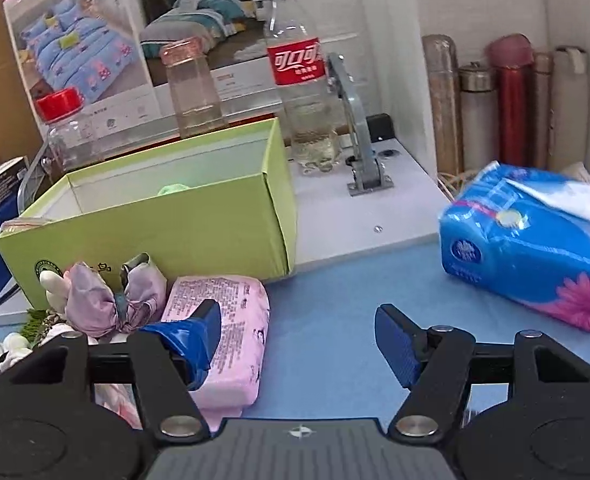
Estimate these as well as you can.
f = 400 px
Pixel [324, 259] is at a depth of 34.2 cm.
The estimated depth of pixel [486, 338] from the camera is 24.2 cm.
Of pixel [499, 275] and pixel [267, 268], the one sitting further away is pixel [267, 268].
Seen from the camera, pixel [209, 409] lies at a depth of 23.9 cm.
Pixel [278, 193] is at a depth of 32.5 cm.
